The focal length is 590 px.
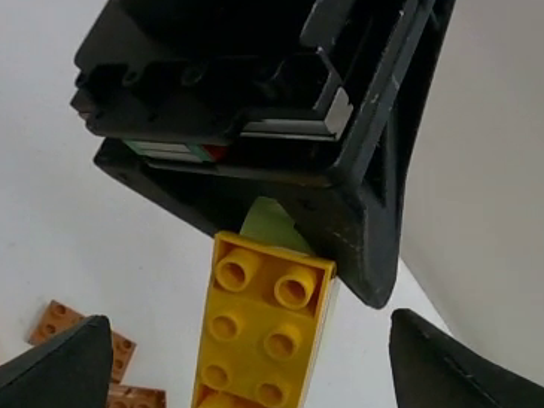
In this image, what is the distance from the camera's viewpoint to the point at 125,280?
43.4 centimetres

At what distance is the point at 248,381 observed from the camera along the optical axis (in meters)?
0.16

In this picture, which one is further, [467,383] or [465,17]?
[465,17]

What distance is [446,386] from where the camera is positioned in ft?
0.32

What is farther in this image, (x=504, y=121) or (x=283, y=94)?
(x=504, y=121)

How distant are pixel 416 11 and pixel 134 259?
0.36 m

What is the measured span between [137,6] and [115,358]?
295 mm

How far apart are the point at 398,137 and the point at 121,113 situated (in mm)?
76

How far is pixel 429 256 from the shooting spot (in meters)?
0.70

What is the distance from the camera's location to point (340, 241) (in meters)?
0.14

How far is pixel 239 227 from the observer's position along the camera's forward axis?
0.18m

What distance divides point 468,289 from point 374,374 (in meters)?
0.20

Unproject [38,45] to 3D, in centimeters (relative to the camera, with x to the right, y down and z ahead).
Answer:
(-21.0, -14.2, 53.8)

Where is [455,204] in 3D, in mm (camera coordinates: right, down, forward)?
(209, 2, 673)

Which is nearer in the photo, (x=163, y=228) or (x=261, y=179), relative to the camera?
(x=261, y=179)

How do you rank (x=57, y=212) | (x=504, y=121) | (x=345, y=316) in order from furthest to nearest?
1. (x=504, y=121)
2. (x=345, y=316)
3. (x=57, y=212)

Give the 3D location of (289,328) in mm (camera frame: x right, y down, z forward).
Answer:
(5, 32, 151)

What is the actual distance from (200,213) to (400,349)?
0.07m

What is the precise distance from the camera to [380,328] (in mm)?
579

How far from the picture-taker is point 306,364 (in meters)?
0.15

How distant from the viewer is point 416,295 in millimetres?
658

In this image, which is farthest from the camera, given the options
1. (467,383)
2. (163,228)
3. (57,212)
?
(163,228)

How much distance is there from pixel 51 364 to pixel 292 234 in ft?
0.24
